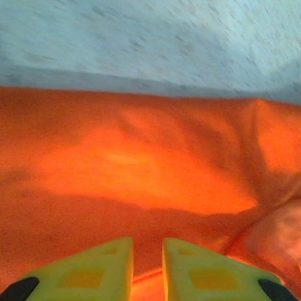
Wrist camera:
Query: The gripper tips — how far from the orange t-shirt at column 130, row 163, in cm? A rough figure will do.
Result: 8 cm from the fingertips.
